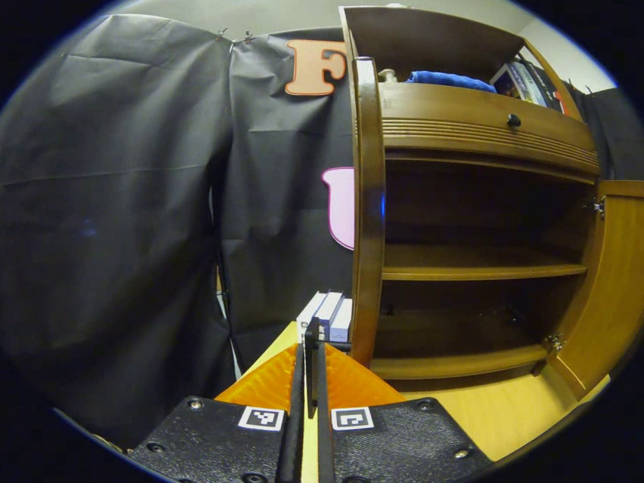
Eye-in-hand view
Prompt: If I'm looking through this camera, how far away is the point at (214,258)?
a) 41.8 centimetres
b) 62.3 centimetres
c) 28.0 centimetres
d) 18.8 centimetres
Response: b) 62.3 centimetres

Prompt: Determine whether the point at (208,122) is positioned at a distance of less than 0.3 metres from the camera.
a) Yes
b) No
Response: b) No

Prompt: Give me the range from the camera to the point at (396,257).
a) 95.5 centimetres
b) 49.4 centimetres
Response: b) 49.4 centimetres

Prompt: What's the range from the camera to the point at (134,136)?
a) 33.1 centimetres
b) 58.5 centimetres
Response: a) 33.1 centimetres

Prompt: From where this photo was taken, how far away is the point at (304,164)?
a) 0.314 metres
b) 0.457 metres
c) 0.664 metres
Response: c) 0.664 metres

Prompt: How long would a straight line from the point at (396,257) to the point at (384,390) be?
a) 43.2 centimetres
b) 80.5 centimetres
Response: a) 43.2 centimetres

